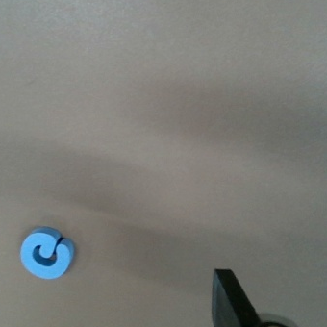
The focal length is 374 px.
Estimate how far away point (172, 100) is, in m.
0.203
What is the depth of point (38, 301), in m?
0.250
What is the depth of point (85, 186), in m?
0.224
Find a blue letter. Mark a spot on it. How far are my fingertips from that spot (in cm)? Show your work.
Where the fingertips would meet: pixel (103, 286), depth ≈ 16.4 cm
Blue letter: pixel (48, 253), depth ≈ 23.0 cm
Ahead = object depth - fingertip depth = 23.0 - 16.4 = 6.6 cm
Right of the fingertips ≈ -3.8 cm
Down from the fingertips ≈ 0.5 cm
Straight-line distance = sqrt(ahead^2 + right^2 + down^2) = sqrt(6.6^2 + (-3.8)^2 + 0.5^2) = 7.6 cm
